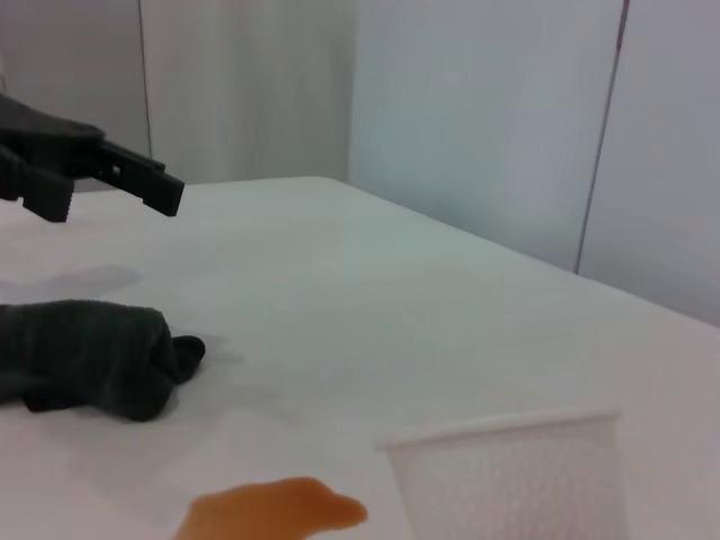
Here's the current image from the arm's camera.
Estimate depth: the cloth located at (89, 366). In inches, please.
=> Close to 13.0 inches.
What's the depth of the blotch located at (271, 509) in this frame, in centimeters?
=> I'd estimate 27.2 centimeters.
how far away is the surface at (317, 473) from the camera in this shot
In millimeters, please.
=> Around 296 millimeters.
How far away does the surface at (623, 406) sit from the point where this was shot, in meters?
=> Around 0.368 meters.
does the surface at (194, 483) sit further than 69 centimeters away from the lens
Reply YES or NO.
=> NO
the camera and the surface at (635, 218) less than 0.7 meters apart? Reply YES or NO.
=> YES
